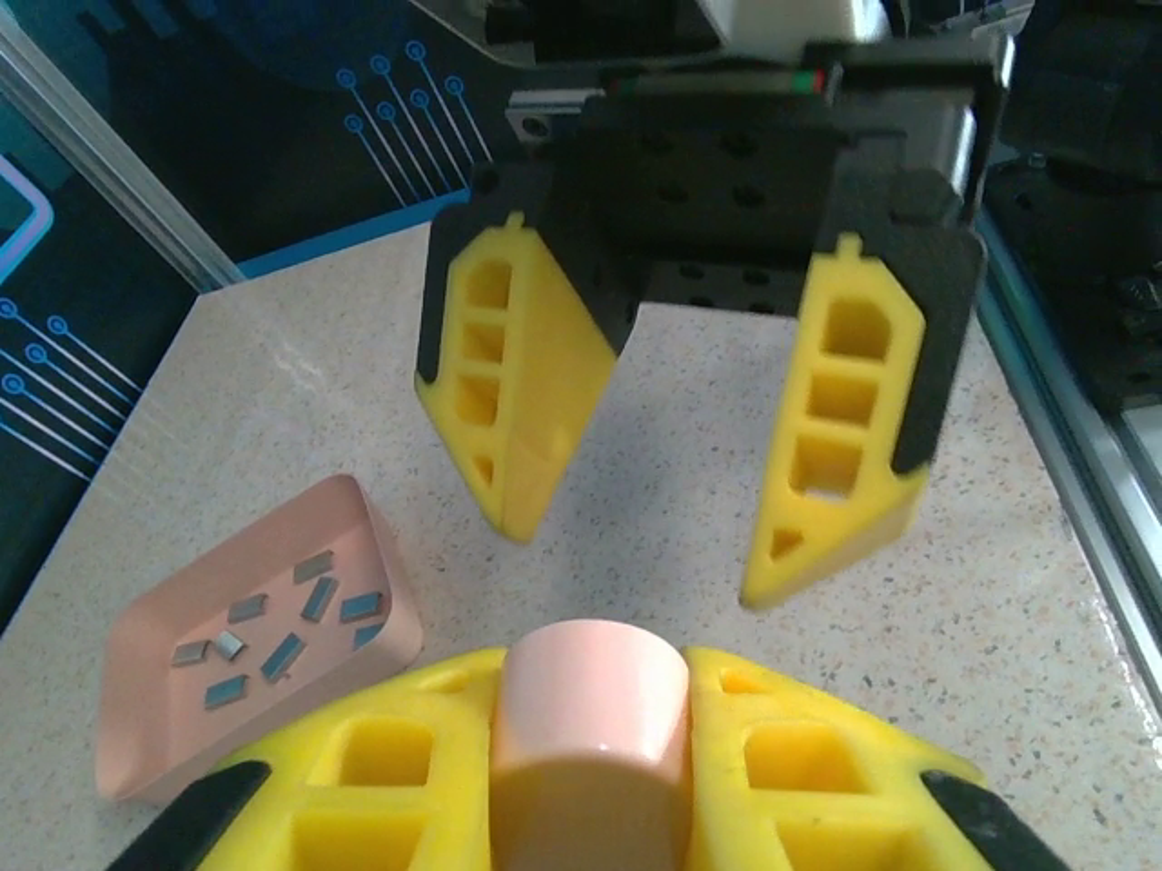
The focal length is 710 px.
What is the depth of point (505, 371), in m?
0.142
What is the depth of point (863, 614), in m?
0.316
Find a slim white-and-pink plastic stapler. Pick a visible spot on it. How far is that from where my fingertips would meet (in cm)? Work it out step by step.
Where the fingertips would meet: at (590, 694), depth ≈ 9.3 cm
Slim white-and-pink plastic stapler: at (594, 717), depth ≈ 6.7 cm
Ahead = object depth − fingertip depth = 6.7 − 9.3 = -2.6 cm
Right of the fingertips ≈ 0.0 cm
Down from the fingertips ≈ -0.7 cm
Distance = √(ahead² + right² + down²) = √((-2.6)² + 0.0² + (-0.7)²) = 2.7 cm
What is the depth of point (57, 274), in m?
0.655
